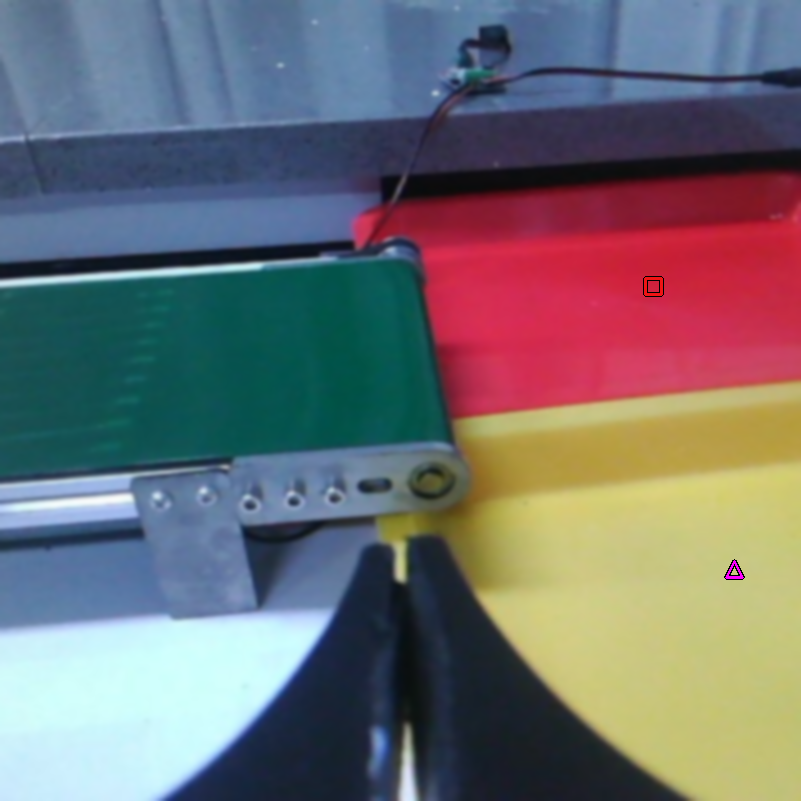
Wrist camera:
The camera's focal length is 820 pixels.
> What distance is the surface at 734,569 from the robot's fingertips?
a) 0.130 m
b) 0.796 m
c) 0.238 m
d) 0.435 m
c)
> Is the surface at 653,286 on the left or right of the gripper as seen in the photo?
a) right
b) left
a)
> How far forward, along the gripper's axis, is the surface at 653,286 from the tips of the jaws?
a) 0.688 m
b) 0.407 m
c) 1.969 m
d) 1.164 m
b)
